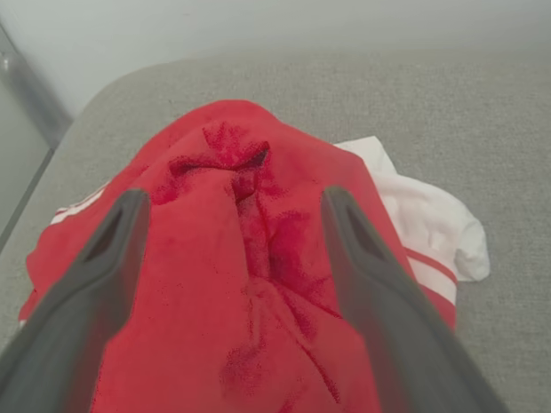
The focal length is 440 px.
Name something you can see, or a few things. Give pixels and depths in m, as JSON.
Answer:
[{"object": "red garment", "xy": [227, 309], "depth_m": 0.137}]

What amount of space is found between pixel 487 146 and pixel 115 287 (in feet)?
0.84

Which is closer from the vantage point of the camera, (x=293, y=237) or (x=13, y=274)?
(x=293, y=237)

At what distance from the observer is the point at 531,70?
320 mm

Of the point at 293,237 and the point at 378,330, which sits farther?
the point at 293,237

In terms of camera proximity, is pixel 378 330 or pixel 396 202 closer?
pixel 378 330

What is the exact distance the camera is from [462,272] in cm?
21.5

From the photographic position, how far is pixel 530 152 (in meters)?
0.26

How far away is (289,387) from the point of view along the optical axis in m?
0.14

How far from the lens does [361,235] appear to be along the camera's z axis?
0.09m

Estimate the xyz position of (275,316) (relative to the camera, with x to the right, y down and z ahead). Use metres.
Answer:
(0.000, 0.039, 0.156)

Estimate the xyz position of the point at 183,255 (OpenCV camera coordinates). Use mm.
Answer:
(-31, 16, 145)

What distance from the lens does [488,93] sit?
1.001 ft

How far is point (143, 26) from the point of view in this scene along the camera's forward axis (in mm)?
553

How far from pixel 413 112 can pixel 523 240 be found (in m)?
0.11

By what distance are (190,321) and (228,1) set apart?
47.6 cm

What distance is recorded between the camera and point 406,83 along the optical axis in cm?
32.2

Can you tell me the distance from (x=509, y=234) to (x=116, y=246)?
0.21 m
